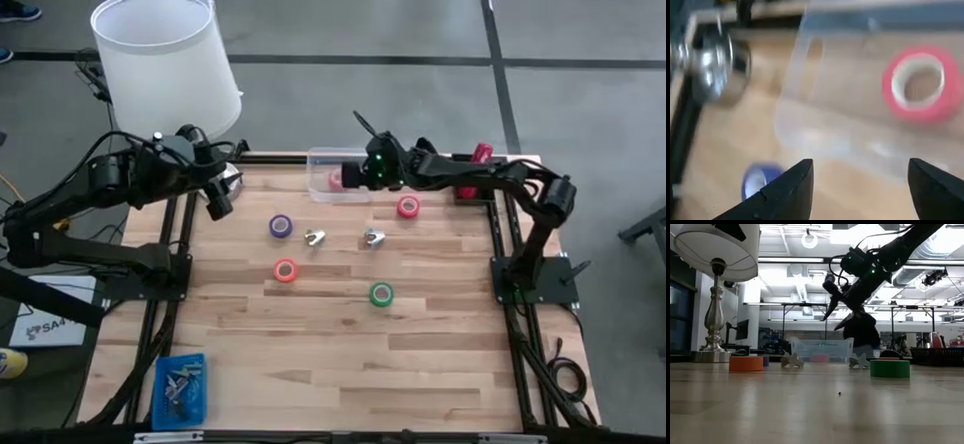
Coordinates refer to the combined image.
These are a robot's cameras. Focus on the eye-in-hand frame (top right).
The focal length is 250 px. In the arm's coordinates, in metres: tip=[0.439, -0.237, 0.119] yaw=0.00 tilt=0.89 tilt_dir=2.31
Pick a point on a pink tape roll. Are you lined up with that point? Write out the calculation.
Pink tape roll: at (922, 84)
Where the gripper would land, going straight down: (948, 177)
Gap right in the image ≈ -0.007 m
Gap up in the image ≈ 0.077 m
Image right, in the arm's axes = (cos(yaw), sin(yaw)) = (cos(0.00), sin(0.00)) = (1.000, 0.000)
Image up, in the arm's axes = (-sin(yaw), cos(yaw)) = (0.000, 1.000)
Move = gap right × image right + gap up × image up = -0.007 × (1.000, 0.000) + 0.077 × (0.000, 1.000) = (-0.007, 0.077) m
Target = tip + move = (0.439, -0.237) + (-0.007, 0.077) = (0.432, -0.160) m
Length of the move = √((-0.007)² + 0.077²) = 0.077 m
Lined up (within 0.02 m)? 0.077 ≥ 0.02, so no
